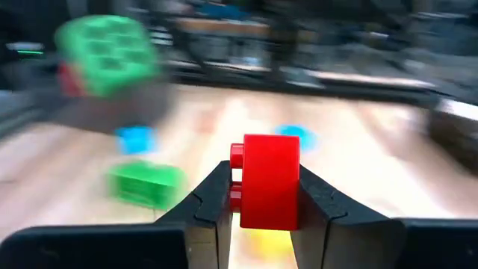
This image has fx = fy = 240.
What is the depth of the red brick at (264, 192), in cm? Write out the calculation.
Actual span ≈ 3.3 cm
Edges: (264, 228), (265, 134)
Apparent span = sqrt((265 - 264)^2 + (228 - 134)^2) = 94 px
Depth = focal length * actual span / apparent span = 240 * 3.3 / 94 = 8.4 cm
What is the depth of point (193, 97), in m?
0.485
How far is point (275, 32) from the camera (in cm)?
45.1
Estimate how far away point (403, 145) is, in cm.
36.2
